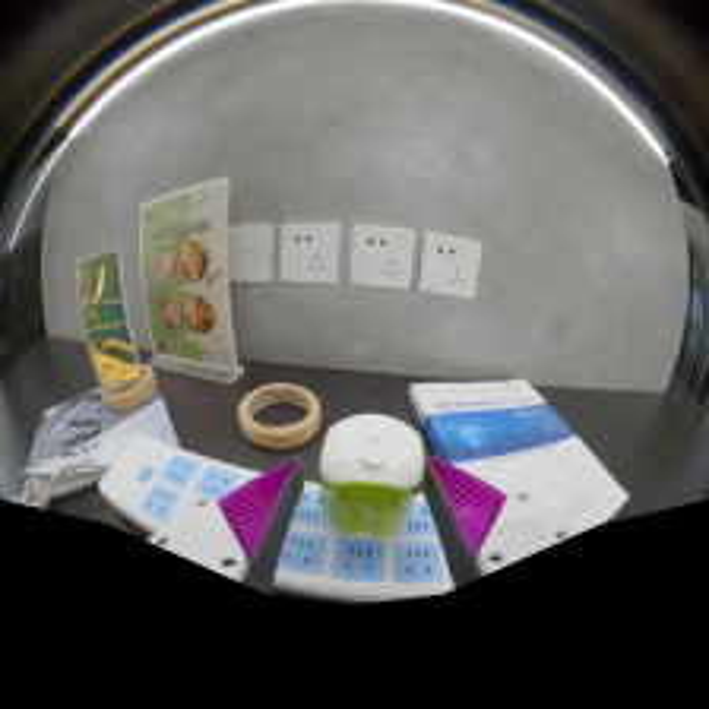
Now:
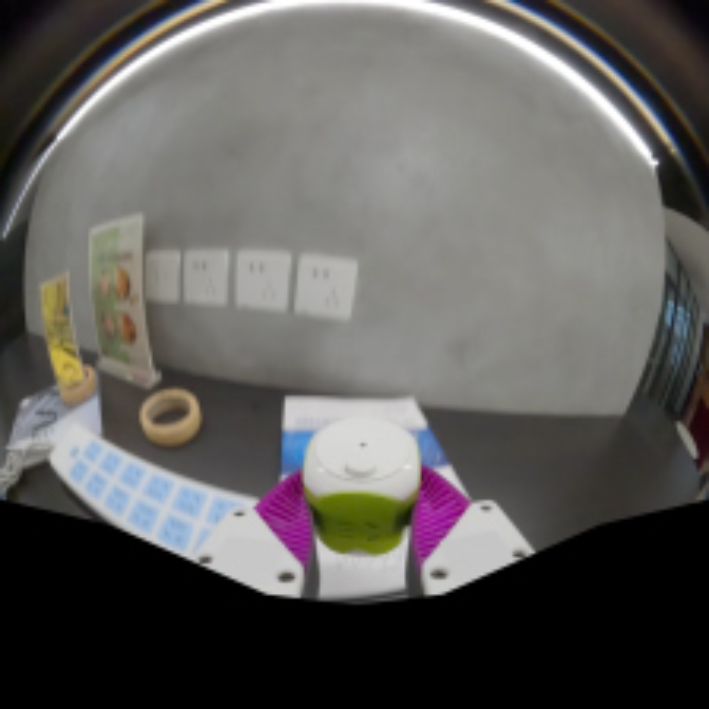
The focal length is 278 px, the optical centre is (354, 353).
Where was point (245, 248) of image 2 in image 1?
[356, 221]
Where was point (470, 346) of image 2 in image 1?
[568, 325]
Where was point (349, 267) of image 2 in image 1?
[474, 245]
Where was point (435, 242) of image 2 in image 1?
[542, 226]
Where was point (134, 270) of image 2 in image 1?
[214, 243]
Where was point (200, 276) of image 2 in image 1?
[303, 251]
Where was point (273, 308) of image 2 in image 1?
[395, 286]
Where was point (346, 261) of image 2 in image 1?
[470, 238]
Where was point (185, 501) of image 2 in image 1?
hidden
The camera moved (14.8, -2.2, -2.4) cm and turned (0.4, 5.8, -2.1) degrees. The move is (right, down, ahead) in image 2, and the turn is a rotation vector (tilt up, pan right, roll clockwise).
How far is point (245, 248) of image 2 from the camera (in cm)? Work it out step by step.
In image 1: (356, 221)
Lens distortion: too large to triangulate
Estimated depth ~ 38.0 cm
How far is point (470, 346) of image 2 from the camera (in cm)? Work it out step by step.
In image 1: (568, 325)
Lens distortion: too large to triangulate
Estimated depth ~ 44.3 cm
